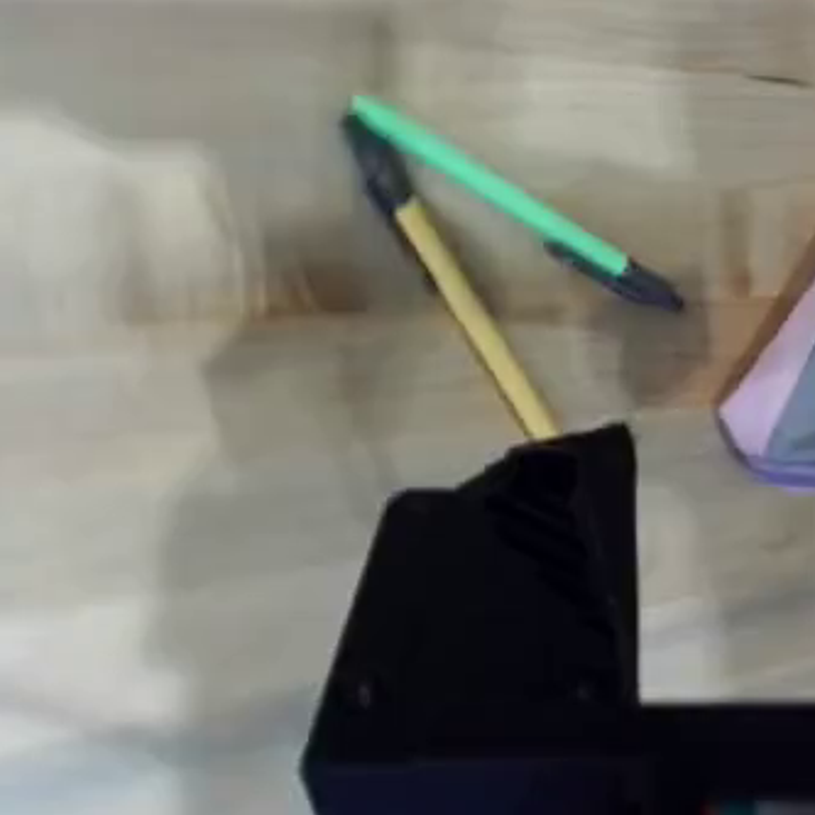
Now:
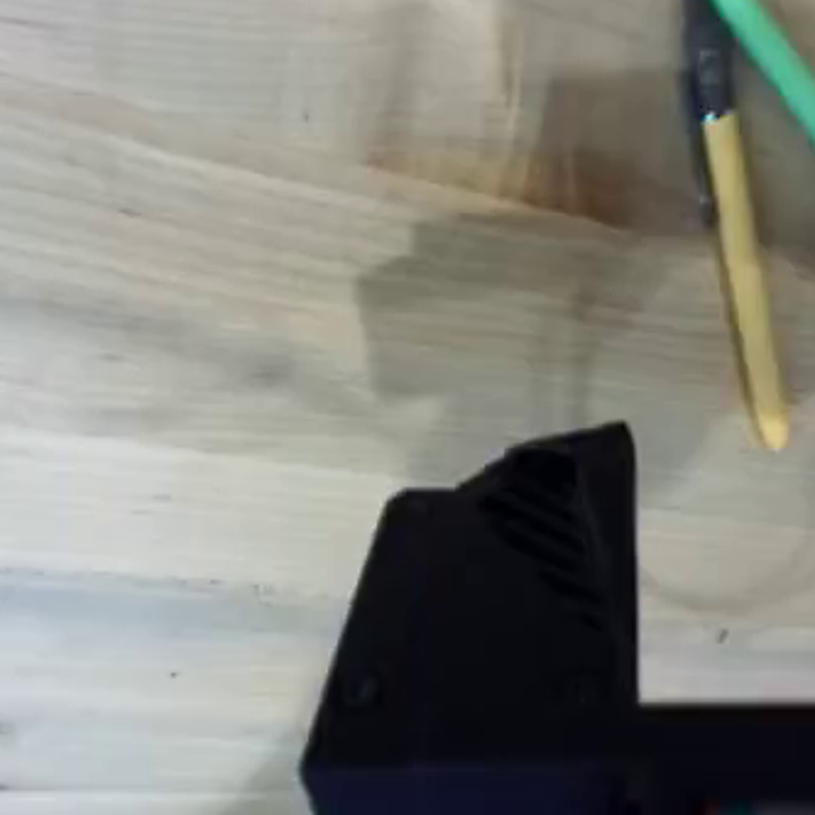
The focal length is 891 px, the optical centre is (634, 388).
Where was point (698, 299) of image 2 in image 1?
[446, 353]
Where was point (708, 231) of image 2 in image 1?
[432, 295]
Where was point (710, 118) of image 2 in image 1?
[399, 209]
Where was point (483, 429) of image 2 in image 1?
[312, 515]
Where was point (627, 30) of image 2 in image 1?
[307, 166]
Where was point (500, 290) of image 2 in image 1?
[275, 395]
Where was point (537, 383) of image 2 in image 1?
[335, 463]
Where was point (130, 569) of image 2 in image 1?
[16, 751]
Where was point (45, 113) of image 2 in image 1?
out of view
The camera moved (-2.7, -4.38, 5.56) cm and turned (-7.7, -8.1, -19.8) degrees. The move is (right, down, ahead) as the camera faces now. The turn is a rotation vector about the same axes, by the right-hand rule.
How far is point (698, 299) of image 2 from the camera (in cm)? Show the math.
In image 1: (446, 353)
Lens distortion: small
Corrected for the turn = (446, 353) rotated by (7.7, 8.1, 19.8) degrees = (613, 195)
Parallax in y = 195 - 299 = -104 px
Pixels from centre = 195 - 388 = -193 px
Depth = (focal length × move down - pixels from centre × move ahead) / parallax = (891 × (-4.38) - (-193) × 5.56) / (-104) = (-3902.58 - (-1073.08)) / (-104) = -2829.5 / (-104) = 27.2 cm
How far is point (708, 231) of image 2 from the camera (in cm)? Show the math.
In image 1: (432, 295)
Lens distortion: small
Corrected for the turn = (432, 295) rotated by (7.7, 8.1, 19.8) degrees = (619, 134)
Parallax in y = 134 - 231 = -97 px
Pixels from centre = 134 - 388 = -254 px
Depth = (focal length × move down - pixels from centre × move ahead) / parallax = (891 × (-4.38) - (-254) × 5.56) / (-97) = (-3902.58 - (-1412.24)) / (-97) = -2490.34 / (-97) = 25.7 cm
